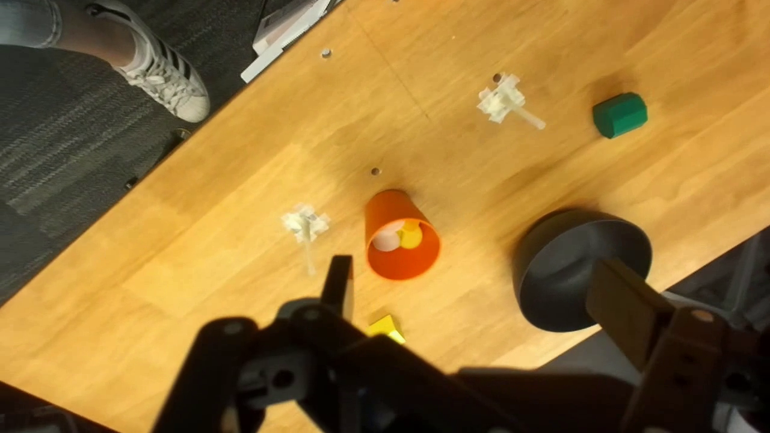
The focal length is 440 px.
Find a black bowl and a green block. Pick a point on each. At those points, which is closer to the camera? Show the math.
Black bowl: pixel (553, 282), depth: about 60.1 cm
Green block: pixel (621, 114), depth: about 45.3 cm
Comparison: 45.3 < 60.1
Closer to the camera: green block
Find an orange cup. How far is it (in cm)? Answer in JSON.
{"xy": [388, 207], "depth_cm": 45.6}
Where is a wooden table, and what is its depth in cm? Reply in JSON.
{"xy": [181, 252], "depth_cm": 49.7}
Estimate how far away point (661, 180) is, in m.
0.553
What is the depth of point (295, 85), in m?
0.423
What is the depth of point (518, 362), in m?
0.697
